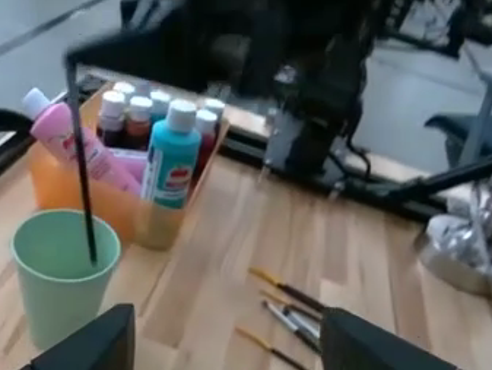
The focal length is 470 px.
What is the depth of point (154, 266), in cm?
52.3
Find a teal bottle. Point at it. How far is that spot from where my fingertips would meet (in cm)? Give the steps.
Where the fingertips would meet: pixel (231, 337), depth ≈ 11.0 cm
Teal bottle: pixel (175, 138), depth ≈ 46.1 cm
Forward = object depth − fingertip depth = 46.1 − 11.0 = 35.1 cm
Right of the fingertips ≈ -2.1 cm
Down from the fingertips ≈ -13.2 cm
Distance = √(forward² + right² + down²) = √(35.1² + (-2.1)² + (-13.2)²) = 37.6 cm
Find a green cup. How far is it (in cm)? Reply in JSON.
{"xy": [59, 300], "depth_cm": 35.3}
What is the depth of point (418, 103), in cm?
328.4
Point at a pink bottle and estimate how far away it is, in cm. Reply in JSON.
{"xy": [53, 130], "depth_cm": 49.9}
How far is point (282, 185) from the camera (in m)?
0.720
